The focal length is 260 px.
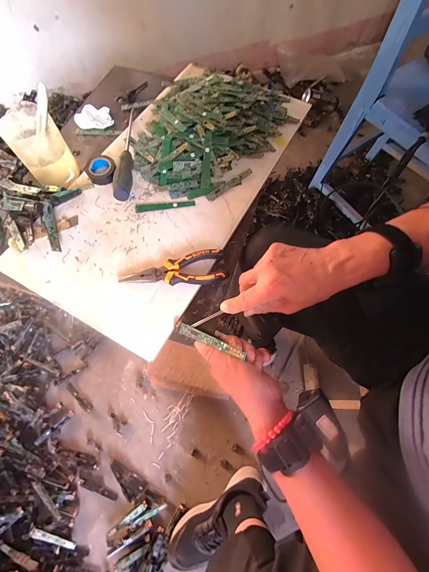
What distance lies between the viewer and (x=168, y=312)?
36.8 cm

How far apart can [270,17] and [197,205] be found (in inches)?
38.68

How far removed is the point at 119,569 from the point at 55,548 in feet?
0.48

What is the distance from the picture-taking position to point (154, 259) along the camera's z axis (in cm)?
39.9

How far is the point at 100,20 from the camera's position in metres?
0.87

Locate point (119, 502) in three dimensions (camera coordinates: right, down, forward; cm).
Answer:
(-23.0, 52.3, 62.9)

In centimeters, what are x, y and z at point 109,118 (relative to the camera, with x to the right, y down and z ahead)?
(-20.7, -33.2, 51.5)

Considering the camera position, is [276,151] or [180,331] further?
[276,151]

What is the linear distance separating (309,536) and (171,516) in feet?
1.65

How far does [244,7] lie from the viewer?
0.89 metres

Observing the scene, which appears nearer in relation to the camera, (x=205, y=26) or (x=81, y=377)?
(x=81, y=377)

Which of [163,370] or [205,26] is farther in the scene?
[205,26]

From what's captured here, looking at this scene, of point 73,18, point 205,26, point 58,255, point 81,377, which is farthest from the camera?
point 205,26

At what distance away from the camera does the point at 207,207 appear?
0.44m

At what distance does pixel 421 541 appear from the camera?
28.8 cm

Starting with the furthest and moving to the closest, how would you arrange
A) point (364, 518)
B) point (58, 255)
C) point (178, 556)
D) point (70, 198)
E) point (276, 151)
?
point (178, 556)
point (276, 151)
point (70, 198)
point (58, 255)
point (364, 518)

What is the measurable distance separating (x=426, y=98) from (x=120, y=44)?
100.0cm

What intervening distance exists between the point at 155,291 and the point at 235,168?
0.886 ft

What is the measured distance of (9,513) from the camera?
0.58 m

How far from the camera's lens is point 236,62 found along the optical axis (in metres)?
1.03

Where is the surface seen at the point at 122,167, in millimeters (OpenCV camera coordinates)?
(-153, -197, 432)

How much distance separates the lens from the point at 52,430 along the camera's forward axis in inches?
26.66

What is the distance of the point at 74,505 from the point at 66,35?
1.39m
